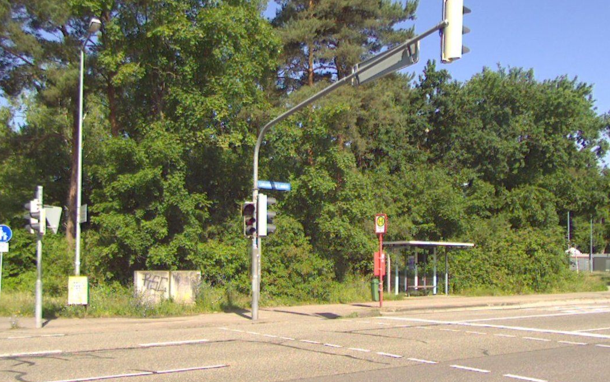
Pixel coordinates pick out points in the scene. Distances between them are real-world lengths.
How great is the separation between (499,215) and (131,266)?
81.1 ft

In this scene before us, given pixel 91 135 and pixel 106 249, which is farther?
pixel 91 135

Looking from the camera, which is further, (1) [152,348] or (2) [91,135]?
(2) [91,135]

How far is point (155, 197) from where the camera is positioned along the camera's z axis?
2305 cm

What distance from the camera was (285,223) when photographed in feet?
77.4

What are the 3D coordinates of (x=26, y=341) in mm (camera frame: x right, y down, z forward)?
(-5317, 2731, 10156)

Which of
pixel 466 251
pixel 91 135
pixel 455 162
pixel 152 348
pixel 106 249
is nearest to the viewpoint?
pixel 152 348

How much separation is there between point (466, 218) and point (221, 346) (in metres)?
25.8

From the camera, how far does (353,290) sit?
23499 millimetres

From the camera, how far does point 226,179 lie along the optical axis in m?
27.4

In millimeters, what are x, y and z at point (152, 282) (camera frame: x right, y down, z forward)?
(-5146, 2943, 18627)

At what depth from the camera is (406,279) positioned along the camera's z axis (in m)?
29.0

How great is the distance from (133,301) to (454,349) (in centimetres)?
1139

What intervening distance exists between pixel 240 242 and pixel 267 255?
68.3 inches

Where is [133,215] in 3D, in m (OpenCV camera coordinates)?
(-6.47, 0.88, 20.87)

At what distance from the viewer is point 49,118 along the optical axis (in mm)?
32554

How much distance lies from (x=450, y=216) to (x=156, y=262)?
1744 cm

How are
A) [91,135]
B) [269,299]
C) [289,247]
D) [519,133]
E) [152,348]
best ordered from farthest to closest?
1. [519,133]
2. [91,135]
3. [289,247]
4. [269,299]
5. [152,348]

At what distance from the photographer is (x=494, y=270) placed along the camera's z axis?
2950cm

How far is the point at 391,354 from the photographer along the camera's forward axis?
8530 mm

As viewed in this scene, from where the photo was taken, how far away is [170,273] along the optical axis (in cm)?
1903

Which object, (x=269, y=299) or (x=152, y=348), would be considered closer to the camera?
(x=152, y=348)

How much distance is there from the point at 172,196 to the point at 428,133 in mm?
29636
